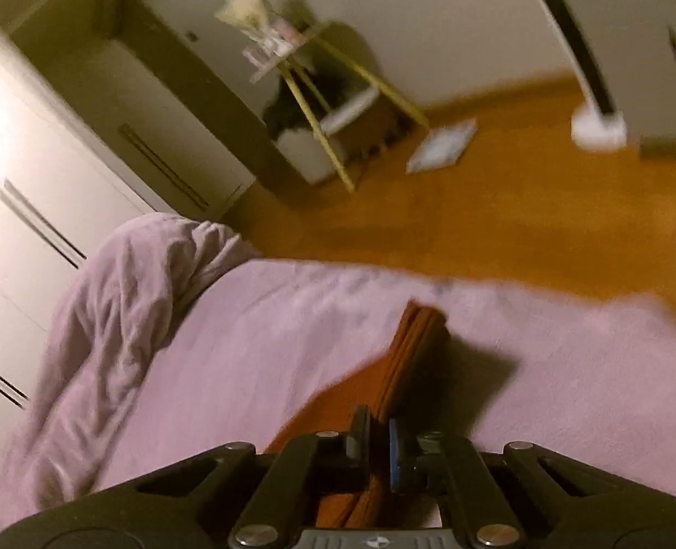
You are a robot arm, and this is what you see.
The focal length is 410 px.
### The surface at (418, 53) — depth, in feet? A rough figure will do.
5

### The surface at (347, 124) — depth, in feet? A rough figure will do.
6

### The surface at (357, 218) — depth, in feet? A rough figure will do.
5

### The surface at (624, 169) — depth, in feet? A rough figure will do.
3

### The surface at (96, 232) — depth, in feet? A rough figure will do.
6

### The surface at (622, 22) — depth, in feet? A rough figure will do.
2

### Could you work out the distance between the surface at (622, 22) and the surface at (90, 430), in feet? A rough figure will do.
4

